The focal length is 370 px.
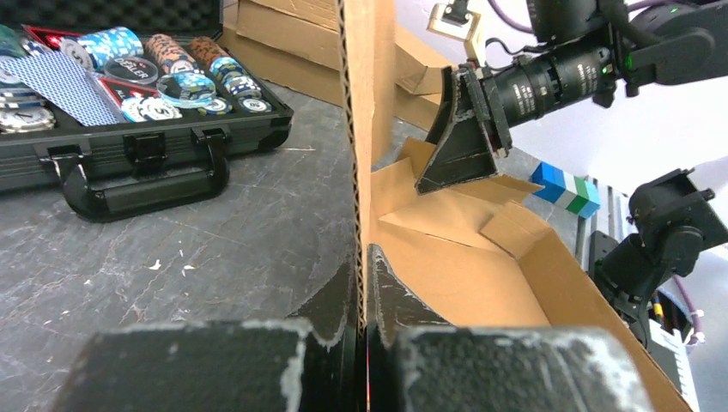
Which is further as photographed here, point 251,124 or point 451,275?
point 251,124

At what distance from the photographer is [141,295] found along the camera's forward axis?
28.4cm

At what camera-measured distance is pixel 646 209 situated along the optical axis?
40.7 cm

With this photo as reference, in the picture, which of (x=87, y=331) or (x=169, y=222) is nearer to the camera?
(x=87, y=331)

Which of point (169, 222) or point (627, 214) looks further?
point (627, 214)

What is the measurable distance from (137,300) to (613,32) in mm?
439

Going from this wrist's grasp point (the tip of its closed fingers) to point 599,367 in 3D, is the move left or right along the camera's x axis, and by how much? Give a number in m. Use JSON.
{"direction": "right", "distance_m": 0.021}

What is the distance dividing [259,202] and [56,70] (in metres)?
0.219

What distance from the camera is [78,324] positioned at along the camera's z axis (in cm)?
25.6

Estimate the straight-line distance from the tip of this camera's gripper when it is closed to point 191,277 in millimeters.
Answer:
220

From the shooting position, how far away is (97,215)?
1.021ft

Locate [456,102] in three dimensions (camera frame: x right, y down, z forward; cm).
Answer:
(7.5, -9.0, 32.0)

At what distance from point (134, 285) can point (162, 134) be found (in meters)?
0.141

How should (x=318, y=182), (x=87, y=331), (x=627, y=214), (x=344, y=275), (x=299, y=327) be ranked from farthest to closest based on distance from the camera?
(x=627, y=214), (x=318, y=182), (x=87, y=331), (x=344, y=275), (x=299, y=327)

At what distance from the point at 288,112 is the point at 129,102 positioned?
6.35 inches

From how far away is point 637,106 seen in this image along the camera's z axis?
637 millimetres

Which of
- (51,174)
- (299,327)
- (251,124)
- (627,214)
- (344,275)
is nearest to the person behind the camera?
(299,327)

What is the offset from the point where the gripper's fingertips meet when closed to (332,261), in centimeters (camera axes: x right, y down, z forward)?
(-3.5, 3.5, 21.8)

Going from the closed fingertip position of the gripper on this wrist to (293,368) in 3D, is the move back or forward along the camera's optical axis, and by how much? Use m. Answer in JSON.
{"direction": "back", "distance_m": 0.118}

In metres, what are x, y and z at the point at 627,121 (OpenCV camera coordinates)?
(0.458, -0.152, 0.655)

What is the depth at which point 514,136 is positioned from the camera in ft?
2.459

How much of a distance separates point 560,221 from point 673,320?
0.590 feet

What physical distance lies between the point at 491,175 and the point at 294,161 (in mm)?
243

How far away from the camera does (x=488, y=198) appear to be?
43.3cm

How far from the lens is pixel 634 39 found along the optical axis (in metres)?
0.297

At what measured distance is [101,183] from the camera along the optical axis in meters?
0.346

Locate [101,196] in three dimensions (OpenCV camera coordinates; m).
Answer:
(-0.228, -0.009, 0.312)
